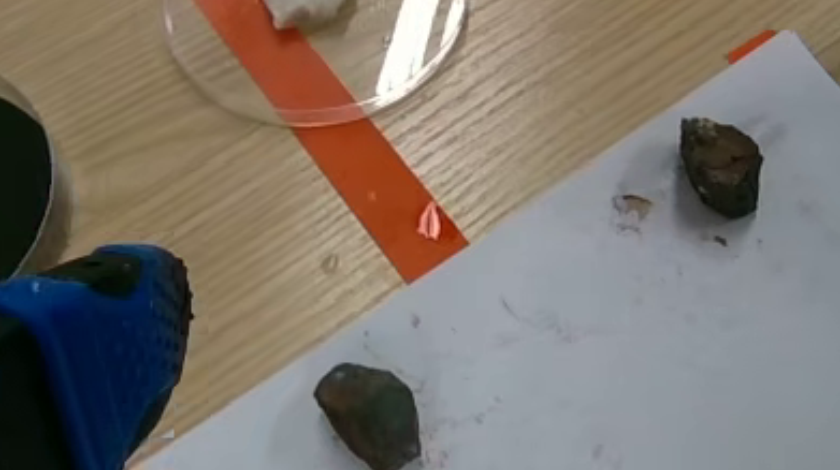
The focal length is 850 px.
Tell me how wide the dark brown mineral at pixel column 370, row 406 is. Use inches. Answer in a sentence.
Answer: A gripper closing on the dark brown mineral at pixel column 370, row 406 needs an opening of about 0.7 inches.
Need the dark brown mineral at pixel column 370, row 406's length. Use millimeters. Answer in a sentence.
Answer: Lengthwise, the dark brown mineral at pixel column 370, row 406 comes in at around 29 millimeters.
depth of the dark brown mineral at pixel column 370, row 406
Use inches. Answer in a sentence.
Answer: From where the picture was taken, the dark brown mineral at pixel column 370, row 406 is about 7.5 inches away.
